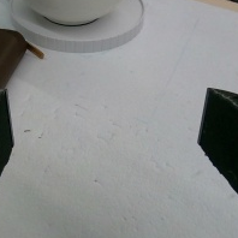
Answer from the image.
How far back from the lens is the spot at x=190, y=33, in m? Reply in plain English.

The camera is separated from the spot at x=190, y=33 by 0.333 m.

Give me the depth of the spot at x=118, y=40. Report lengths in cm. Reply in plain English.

From where the picture was taken, the spot at x=118, y=40 is about 29.2 cm away.

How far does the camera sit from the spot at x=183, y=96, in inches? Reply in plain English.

From where the picture was taken, the spot at x=183, y=96 is about 10.1 in away.

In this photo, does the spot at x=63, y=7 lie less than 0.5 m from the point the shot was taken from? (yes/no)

Yes

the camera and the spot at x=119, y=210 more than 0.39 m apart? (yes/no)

No

